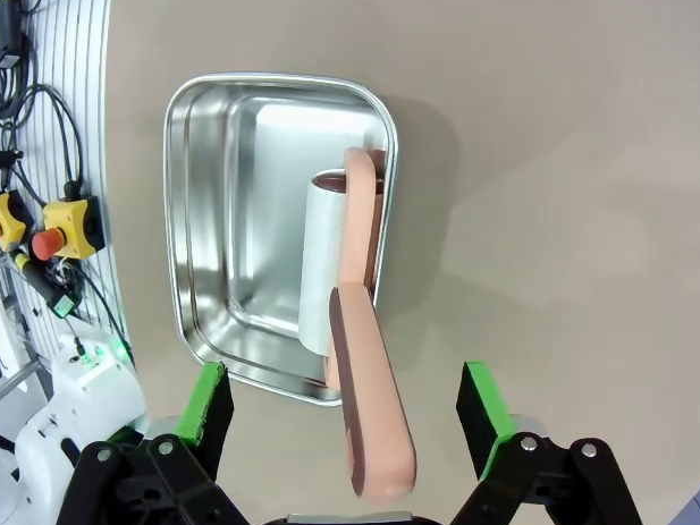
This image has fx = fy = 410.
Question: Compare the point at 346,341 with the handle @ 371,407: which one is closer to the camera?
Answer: The handle @ 371,407 is the nearer one.

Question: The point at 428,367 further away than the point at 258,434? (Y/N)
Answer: N

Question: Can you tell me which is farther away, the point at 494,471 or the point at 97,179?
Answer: The point at 97,179 is farther.

